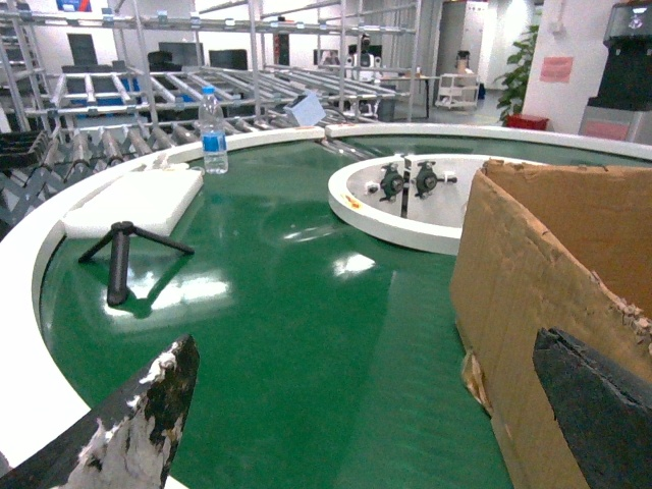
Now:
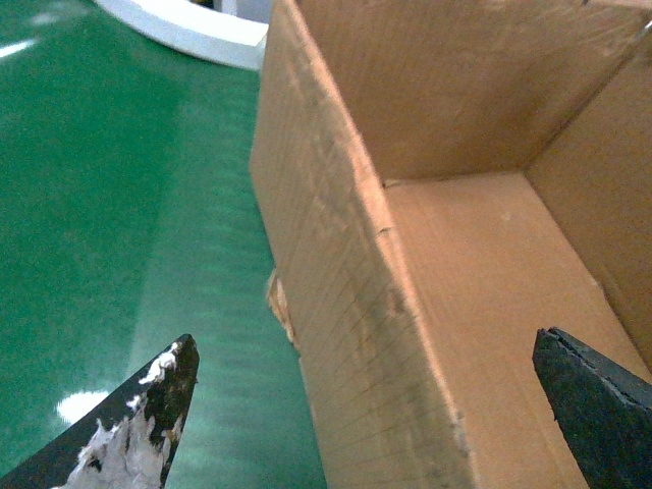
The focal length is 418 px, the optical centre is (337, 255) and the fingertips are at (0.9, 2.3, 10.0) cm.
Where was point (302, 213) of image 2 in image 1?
[494, 276]
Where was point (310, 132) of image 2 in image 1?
[498, 226]
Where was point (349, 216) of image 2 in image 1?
[525, 242]
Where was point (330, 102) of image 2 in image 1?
[510, 202]
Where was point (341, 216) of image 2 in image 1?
[520, 248]
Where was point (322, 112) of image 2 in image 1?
[505, 209]
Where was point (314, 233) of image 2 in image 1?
[503, 280]
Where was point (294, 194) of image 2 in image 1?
[489, 269]
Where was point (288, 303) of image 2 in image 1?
[481, 364]
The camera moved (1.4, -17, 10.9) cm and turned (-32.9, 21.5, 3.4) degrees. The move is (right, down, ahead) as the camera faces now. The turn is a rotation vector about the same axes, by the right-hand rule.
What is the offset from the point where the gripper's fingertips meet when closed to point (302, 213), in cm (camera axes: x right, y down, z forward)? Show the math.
Match in image 1: (494, 276)
Lens distortion: small
Corrected for the turn = (494, 276) rotated by (32.9, -21.5, -3.4) degrees = (330, 13)
Parallax in y = 13 - 213 = -200 px
Pixels from centre = 13 - 255 = -242 px
Depth = (focal length × move down - pixels from centre × move ahead) / parallax = (418 × (-17) - (-242) × 10.9) / (-200) = (-7106 - (-2637.8)) / (-200) = -4468.2 / (-200) = 22.3 cm
Right of the camera = (x - centre x) × depth / focal length = (302 - 337) × 22.3 / 418 = -1.9 cm
Down from the camera = (y - centre y) × depth / focal length = (213 - 255) × 22.3 / 418 = -2.2 cm
Offset = (right, down, depth) - fingertips = (-1.9, -2.2, 22.3) - (0.9, 2.3, 10.0) = (-2.8, -4.5, 12.3) cm
Between the fingers? no
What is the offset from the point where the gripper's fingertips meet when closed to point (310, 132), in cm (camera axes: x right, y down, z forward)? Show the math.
Match in image 1: (498, 226)
Lens distortion: small
Corrected for the turn = (498, 226) rotated by (32.9, -21.5, -3.4) degrees = (337, -54)
Parallax in y = -54 - 132 = -186 px
Pixels from centre = -54 - 255 = -309 px
Depth = (focal length × move down - pixels from centre × move ahead) / parallax = (418 × (-17) - (-309) × 10.9) / (-186) = (-7106 - (-3368.1)) / (-186) = -3737.9 / (-186) = 20.1 cm
Right of the camera = (x - centre x) × depth / focal length = (310 - 337) × 20.1 / 418 = -1.3 cm
Down from the camera = (y - centre y) × depth / focal length = (132 - 255) × 20.1 / 418 = -5.9 cm
Offset = (right, down, depth) - fingertips = (-1.3, -5.9, 20.1) - (0.9, 2.3, 10.0) = (-2.2, -8.2, 10.1) cm
Between the fingers? no
